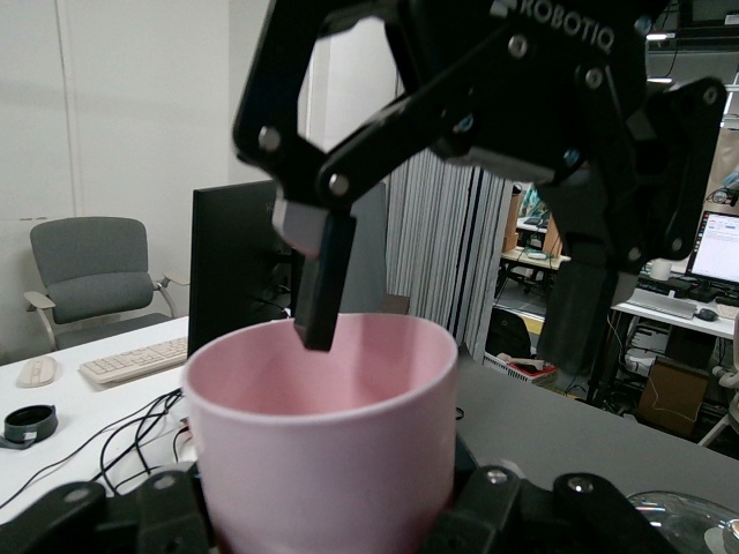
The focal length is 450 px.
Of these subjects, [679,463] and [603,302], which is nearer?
[603,302]

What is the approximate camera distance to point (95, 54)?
1921mm

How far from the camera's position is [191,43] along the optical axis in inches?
87.89

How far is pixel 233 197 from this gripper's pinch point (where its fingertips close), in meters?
0.661

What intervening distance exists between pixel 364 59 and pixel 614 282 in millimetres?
2380

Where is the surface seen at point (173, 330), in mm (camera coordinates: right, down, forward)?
(-561, 137, 1253)

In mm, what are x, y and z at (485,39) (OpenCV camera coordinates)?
(30, -65, 119)

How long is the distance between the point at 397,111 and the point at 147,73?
8.041 ft

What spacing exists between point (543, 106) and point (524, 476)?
82.5cm

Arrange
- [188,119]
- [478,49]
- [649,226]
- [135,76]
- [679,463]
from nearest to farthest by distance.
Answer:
1. [478,49]
2. [649,226]
3. [679,463]
4. [135,76]
5. [188,119]

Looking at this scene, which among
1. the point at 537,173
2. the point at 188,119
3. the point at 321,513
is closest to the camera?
the point at 321,513

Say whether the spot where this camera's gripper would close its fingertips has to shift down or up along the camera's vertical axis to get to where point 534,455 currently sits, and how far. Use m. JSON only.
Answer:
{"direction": "down", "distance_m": 0.278}

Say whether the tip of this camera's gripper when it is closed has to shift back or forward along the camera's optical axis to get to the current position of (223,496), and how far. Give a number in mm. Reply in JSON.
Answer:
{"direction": "back", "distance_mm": 65}

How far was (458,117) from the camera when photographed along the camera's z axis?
0.397 ft

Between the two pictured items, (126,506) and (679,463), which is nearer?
(126,506)

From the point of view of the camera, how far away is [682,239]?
0.528 ft

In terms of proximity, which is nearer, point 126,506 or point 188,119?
point 126,506

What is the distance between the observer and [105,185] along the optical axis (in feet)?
6.830

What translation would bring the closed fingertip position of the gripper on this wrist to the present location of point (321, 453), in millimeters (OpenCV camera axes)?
(-1, -26, -71)

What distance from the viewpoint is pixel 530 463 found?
33.38 inches

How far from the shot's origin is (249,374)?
0.446ft

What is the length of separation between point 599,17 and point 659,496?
655mm

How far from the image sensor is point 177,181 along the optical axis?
235.6cm

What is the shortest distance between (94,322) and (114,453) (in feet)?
4.921

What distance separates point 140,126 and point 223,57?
61.3cm

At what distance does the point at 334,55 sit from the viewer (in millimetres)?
2081

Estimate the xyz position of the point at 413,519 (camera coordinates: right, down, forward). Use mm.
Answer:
(9, 55, 103)
